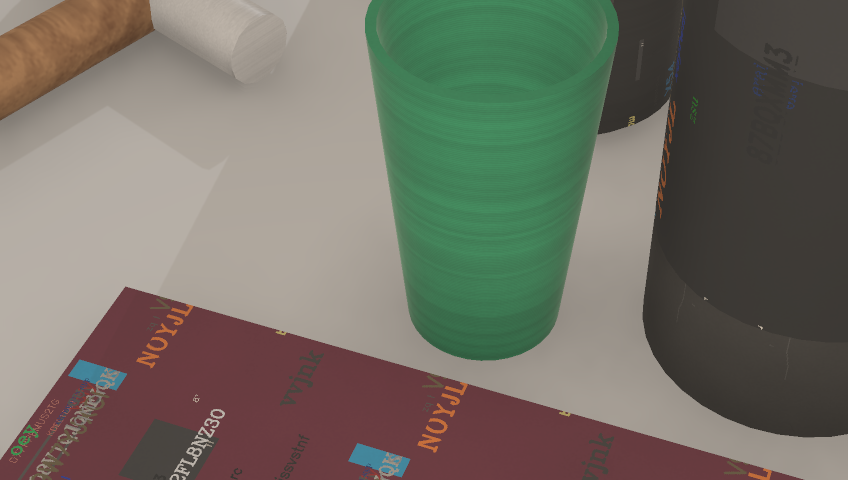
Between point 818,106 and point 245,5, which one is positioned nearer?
point 818,106

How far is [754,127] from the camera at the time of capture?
0.377 meters

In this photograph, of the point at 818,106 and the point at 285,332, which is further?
the point at 285,332

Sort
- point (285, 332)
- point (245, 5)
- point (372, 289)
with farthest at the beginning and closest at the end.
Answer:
point (245, 5), point (372, 289), point (285, 332)

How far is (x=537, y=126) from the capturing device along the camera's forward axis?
391 mm

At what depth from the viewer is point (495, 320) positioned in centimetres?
44.9

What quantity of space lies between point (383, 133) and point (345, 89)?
14.0 centimetres

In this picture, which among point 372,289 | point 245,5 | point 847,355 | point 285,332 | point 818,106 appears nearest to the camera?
point 818,106

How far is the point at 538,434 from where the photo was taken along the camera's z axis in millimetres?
427

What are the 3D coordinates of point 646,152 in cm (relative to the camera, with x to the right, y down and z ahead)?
(7.6, -3.0, 53.0)

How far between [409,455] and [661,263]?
9.0 cm

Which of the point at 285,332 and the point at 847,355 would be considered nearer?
the point at 847,355

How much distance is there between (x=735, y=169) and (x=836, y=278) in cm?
3.9

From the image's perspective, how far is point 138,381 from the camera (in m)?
0.441

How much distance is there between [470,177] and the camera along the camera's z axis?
40.3 cm

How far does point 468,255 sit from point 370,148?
11.5cm

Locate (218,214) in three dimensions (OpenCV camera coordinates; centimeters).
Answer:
(-6.7, -0.8, 51.0)

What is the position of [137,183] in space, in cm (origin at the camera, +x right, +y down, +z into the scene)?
(-9.6, -1.9, 52.1)

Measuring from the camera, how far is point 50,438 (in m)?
0.427

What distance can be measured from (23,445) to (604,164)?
0.702 ft

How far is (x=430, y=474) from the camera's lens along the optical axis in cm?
41.7

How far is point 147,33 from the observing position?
57.2cm

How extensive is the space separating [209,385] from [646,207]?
16.0 cm
